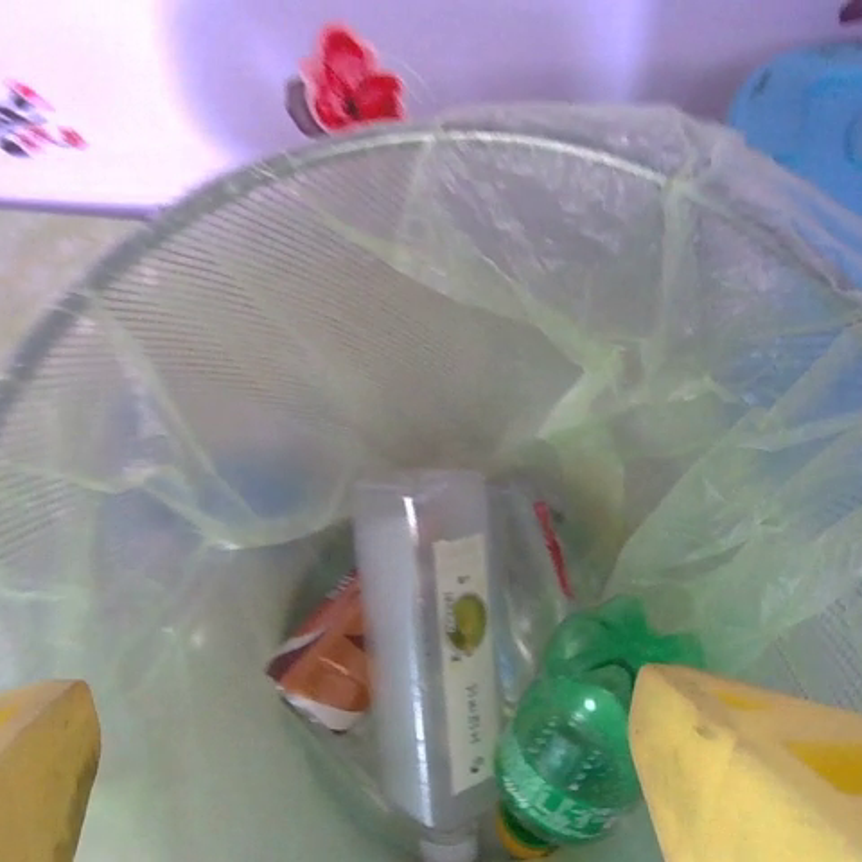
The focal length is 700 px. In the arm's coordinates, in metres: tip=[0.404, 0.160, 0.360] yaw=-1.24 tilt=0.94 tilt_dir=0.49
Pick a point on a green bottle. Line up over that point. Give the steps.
Green bottle: at (568, 737)
Going straight down, the gripper lands at: (486, 772)
Gap right in the image ~ 0.039 m
Gap up in the image ~ 0.011 m
Image right, in the arm's axes = (cos(yaw), sin(yaw)) = (cos(-1.24), sin(-1.24)) = (0.325, -0.946)
Image up, in the arm's axes = (-sin(yaw), cos(yaw)) = (0.946, 0.325)
Move = gap right * image right + gap up * image up = 0.039 * (0.325, -0.946) + 0.011 * (0.946, 0.325) = (0.023, -0.033) m
Goal = tip + move = (0.404, 0.160) + (0.023, -0.033) = (0.427, 0.127) m
Length of the move = sqrt(0.023**2 + (-0.033)**2) = 0.040 m
Lined up already (within 0.02 m)? 0.040 >= 0.02, so no
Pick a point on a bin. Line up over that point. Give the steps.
Bin: at (128, 358)
Going straight down, the gripper lands at: (486, 772)
Gap right in the image ~ -0.098 m
Gap up in the image ~ 0.125 m
Image right, in the arm's axes = (cos(yaw), sin(yaw)) = (cos(-1.24), sin(-1.24)) = (0.325, -0.946)
Image up, in the arm's axes = (-sin(yaw), cos(yaw)) = (0.946, 0.325)
Move = gap right * image right + gap up * image up = -0.098 * (0.325, -0.946) + 0.125 * (0.946, 0.325) = (0.086, 0.133) m
Goal = tip + move = (0.404, 0.160) + (0.086, 0.133) = (0.490, 0.293) m
Length of the move = sqrt(0.086**2 + 0.133**2) = 0.158 m
Lined up already (within 0.02 m)? 0.158 >= 0.02, so no
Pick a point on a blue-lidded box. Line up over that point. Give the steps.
Blue-lidded box: at (848, 106)
Going straight down, the gripper lands at: (486, 772)
Gap right in the image ~ 0.199 m
Gap up in the image ~ 0.266 m
Image right, in the arm's axes = (cos(yaw), sin(yaw)) = (cos(-1.24), sin(-1.24)) = (0.325, -0.946)
Image up, in the arm's axes = (-sin(yaw), cos(yaw)) = (0.946, 0.325)
Move = gap right * image right + gap up * image up = 0.199 * (0.325, -0.946) + 0.266 * (0.946, 0.325) = (0.316, -0.102) m
Goal = tip + move = (0.404, 0.160) + (0.316, -0.102) = (0.720, 0.058) m
Length of the move = sqrt(0.316**2 + (-0.102)**2) = 0.332 m
Lined up already (within 0.02 m)? 0.332 >= 0.02, so no
